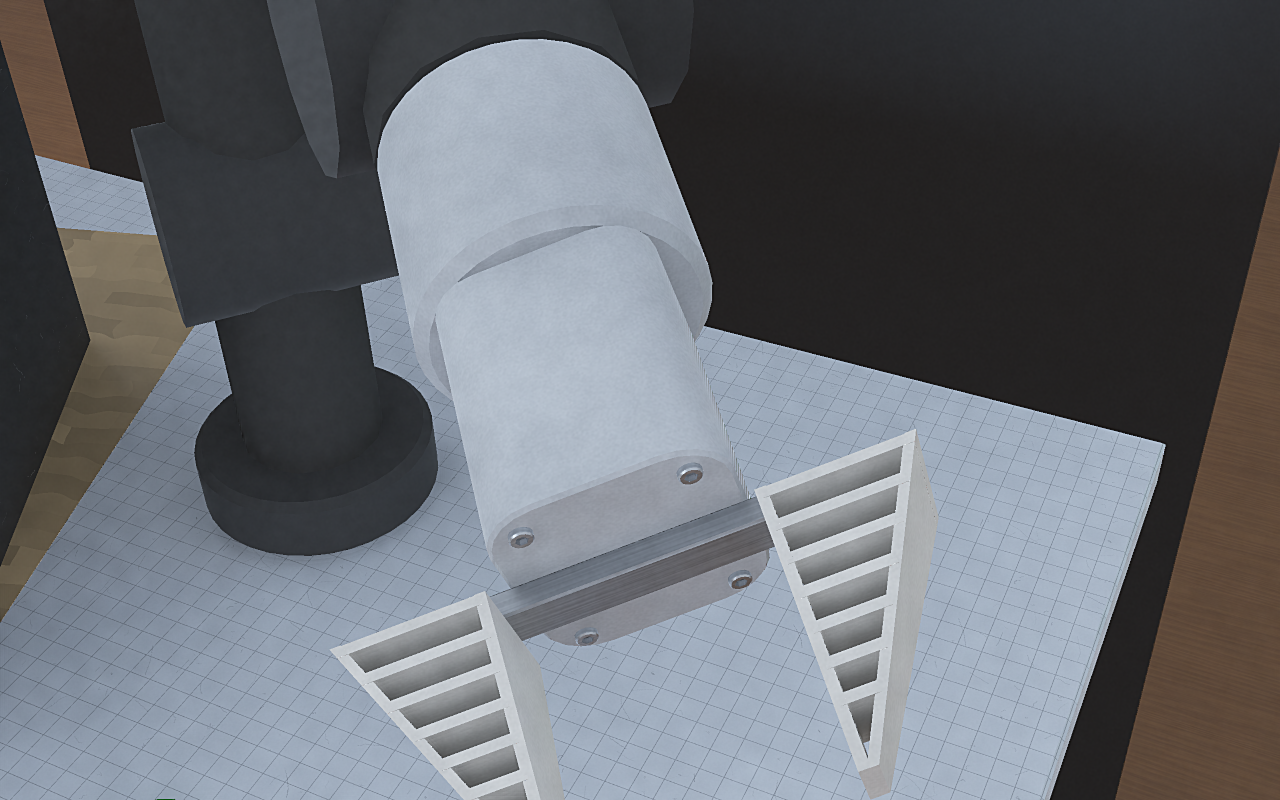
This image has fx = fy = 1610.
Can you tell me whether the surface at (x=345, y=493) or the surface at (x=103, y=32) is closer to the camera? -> surface at (x=345, y=493)
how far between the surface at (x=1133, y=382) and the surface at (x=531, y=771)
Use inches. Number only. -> 34.8
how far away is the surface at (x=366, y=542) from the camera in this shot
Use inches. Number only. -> 30.6
